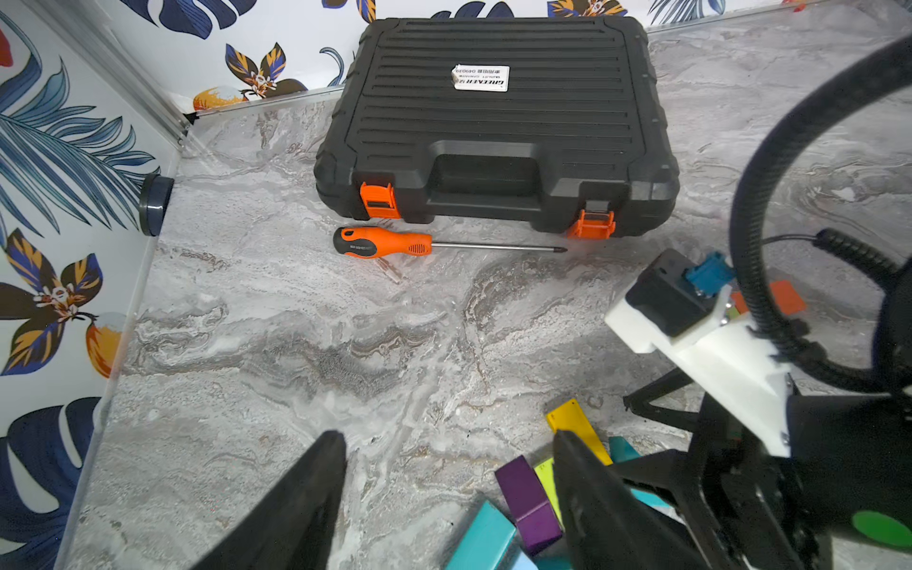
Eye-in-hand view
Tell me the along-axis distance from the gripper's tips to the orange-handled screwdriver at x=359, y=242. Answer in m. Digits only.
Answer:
0.262
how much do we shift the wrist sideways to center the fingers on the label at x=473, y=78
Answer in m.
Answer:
right: 0.029
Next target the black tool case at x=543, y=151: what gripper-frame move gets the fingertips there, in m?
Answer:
right: 0.094, up: 0.043, forward: 0.273
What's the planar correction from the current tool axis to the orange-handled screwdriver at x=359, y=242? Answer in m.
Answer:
left: 0.098, down: 0.045
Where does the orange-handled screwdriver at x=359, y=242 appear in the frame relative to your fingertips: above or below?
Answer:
above
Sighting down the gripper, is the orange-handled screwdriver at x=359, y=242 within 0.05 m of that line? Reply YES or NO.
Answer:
NO
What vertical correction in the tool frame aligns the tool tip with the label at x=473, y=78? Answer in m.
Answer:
up: 0.106
